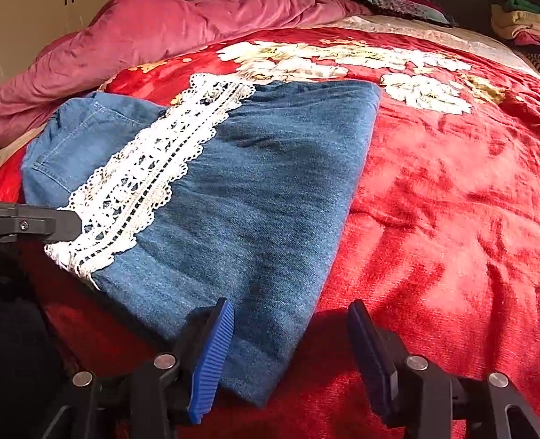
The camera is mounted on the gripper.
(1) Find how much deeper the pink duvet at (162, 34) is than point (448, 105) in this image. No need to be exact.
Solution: Approximately 26 centimeters
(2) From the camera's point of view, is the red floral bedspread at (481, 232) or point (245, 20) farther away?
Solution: Point (245, 20)
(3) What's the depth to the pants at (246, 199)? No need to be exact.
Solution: Approximately 15 centimeters
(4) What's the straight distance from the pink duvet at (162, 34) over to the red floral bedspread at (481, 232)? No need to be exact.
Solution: Approximately 67 centimeters
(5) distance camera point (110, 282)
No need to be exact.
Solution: Approximately 13 centimeters
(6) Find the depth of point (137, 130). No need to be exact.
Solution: Approximately 25 centimeters
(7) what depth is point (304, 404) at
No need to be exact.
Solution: Approximately 10 centimeters
